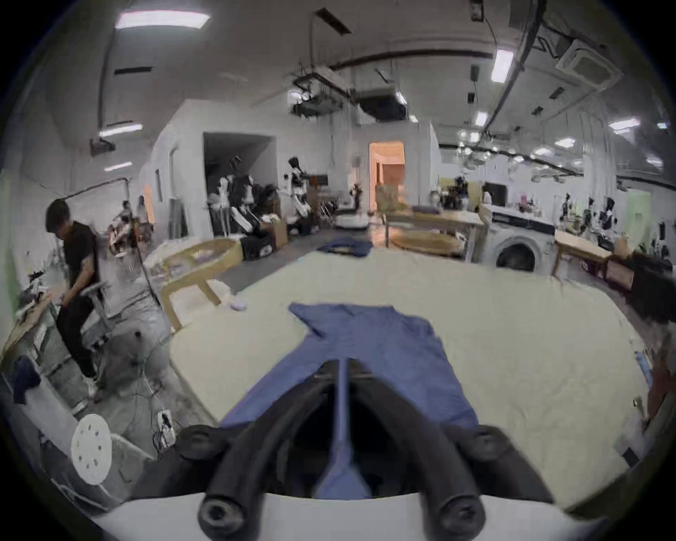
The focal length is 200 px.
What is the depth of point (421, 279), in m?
0.781
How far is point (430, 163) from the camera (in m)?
5.024
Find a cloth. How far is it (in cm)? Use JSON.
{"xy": [346, 245], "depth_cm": 109.1}
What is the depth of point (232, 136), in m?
3.258
